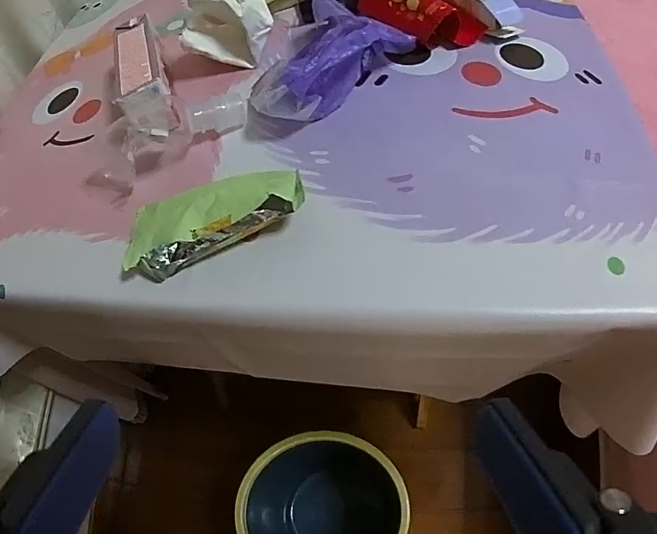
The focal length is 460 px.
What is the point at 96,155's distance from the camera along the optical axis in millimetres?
354

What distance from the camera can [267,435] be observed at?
856mm

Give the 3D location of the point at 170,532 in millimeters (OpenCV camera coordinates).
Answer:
(-308, 535, 772)

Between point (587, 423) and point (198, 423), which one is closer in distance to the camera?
point (587, 423)

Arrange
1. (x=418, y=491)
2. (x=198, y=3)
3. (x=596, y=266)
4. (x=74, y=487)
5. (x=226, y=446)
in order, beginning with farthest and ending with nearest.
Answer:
(x=226, y=446) > (x=418, y=491) > (x=198, y=3) > (x=596, y=266) > (x=74, y=487)

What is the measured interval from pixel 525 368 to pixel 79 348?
0.387m

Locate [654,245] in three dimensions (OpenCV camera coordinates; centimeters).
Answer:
(21.2, -1.4, 24.4)

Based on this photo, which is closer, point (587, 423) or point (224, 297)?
point (224, 297)

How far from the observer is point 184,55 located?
1.341 ft

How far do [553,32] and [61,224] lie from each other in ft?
1.539

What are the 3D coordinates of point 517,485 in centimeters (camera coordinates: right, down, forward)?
(4.0, 4.5, 8.2)

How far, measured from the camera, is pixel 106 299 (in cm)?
28.2

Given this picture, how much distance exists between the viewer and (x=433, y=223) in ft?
0.899

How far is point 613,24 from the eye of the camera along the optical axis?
574mm

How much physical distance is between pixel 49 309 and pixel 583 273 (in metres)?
0.364

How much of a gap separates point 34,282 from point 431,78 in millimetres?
348

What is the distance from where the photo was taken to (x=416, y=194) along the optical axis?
0.286m

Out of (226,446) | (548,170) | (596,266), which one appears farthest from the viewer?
(226,446)

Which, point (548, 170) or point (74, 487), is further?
point (548, 170)

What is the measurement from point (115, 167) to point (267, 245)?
16.4 centimetres

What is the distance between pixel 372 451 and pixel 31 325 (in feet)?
1.501

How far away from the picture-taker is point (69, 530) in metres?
0.070

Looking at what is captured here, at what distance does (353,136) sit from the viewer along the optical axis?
0.317 m
